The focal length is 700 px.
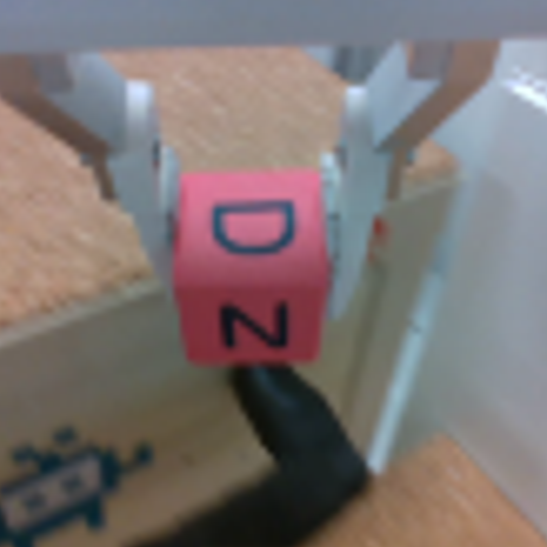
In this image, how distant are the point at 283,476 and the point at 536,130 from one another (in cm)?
20.4

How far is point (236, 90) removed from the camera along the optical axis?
0.361 m

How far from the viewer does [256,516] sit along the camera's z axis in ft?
0.844

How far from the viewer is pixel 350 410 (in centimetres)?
41.7

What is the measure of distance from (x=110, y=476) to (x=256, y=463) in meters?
0.097

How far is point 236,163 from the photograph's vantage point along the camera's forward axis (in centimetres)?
31.1

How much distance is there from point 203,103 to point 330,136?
0.065 m

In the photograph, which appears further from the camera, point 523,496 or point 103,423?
point 523,496

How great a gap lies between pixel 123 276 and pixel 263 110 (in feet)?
0.453

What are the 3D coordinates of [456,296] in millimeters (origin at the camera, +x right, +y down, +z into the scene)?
(110, 14, 419)

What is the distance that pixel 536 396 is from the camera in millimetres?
396

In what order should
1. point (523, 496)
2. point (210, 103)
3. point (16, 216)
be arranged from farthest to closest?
point (523, 496) > point (210, 103) > point (16, 216)

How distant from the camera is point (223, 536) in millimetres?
250

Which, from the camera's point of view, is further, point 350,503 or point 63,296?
point 350,503

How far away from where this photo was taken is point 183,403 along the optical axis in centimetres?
31.0

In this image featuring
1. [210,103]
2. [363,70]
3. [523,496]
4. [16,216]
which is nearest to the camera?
[16,216]

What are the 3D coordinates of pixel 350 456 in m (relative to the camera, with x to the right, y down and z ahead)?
(0.031, 0.073, 0.281)

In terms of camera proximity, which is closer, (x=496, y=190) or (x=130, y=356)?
(x=130, y=356)

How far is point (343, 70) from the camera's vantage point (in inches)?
31.00

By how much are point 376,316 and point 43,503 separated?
18.0cm

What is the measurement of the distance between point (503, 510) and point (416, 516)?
0.058 meters

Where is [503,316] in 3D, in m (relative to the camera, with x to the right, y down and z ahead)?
(0.129, 0.024, 0.395)

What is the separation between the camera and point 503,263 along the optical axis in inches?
15.05
